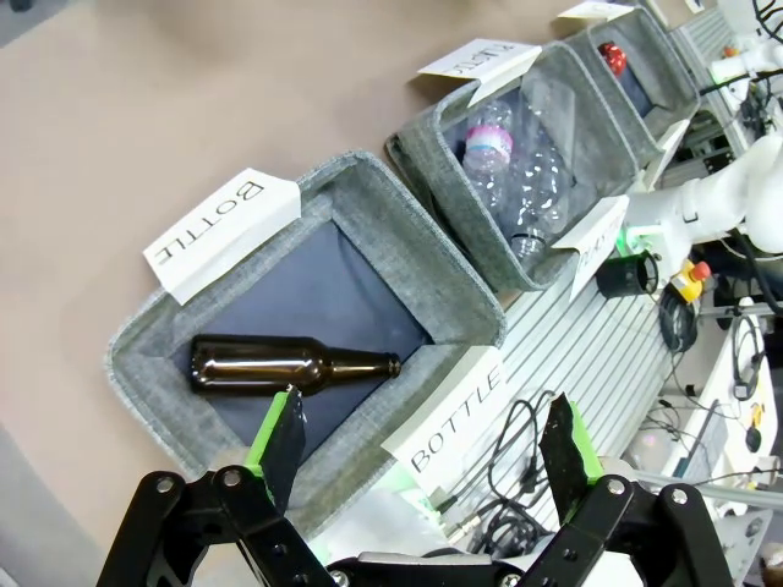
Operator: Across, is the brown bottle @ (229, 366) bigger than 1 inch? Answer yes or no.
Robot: yes
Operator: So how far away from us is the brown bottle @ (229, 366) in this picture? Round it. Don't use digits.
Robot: fourteen inches
